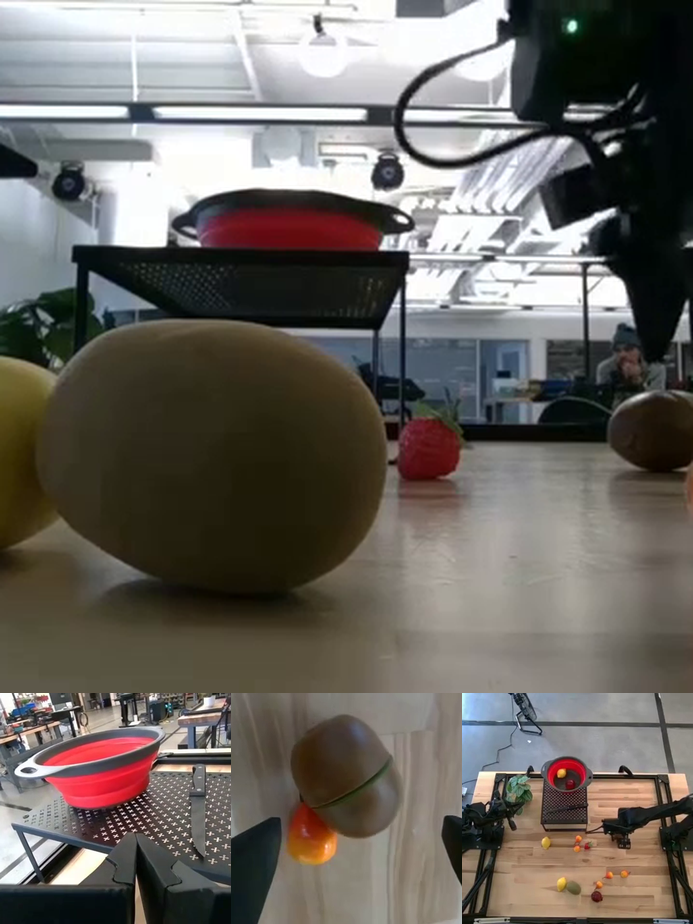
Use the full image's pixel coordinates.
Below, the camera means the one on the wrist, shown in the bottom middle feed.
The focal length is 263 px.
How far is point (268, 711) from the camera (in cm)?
14.9
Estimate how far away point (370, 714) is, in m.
0.16
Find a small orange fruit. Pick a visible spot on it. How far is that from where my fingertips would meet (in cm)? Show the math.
Where the fingertips would meet: at (367, 826), depth: about 10.9 cm
Small orange fruit: at (311, 835), depth: about 14.8 cm
Forward = object depth - fingertip depth = 14.8 - 10.9 = 3.9 cm
Right of the fingertips: about -2.8 cm
Down from the fingertips: about 1.2 cm
Distance = sqrt(forward^2 + right^2 + down^2) = sqrt(3.9^2 + (-2.8)^2 + 1.2^2) = 4.9 cm
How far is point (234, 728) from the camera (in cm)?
14.8
